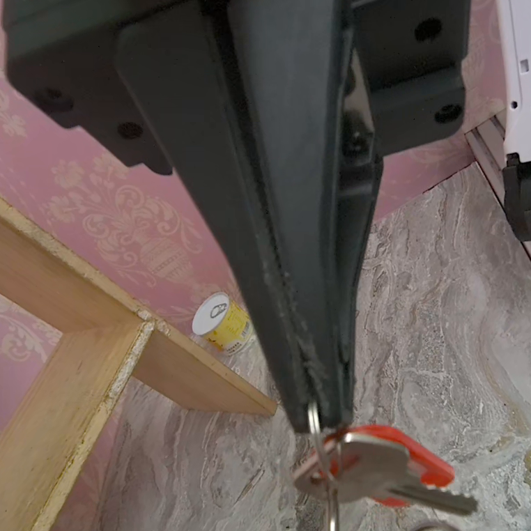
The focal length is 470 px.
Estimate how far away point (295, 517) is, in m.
0.515
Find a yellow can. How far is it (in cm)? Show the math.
Position in the image: (224, 327)
Edge pixels: (200, 305), (244, 344)
Apparent size = √((244 - 200)² + (344 - 305)²) = 59 px
Real size ≈ 9.2 cm
Distance from the camera = focal length × real size / apparent size = 470 × 9.2 / 59 = 73.3 cm
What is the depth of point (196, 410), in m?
0.723
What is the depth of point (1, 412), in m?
0.698
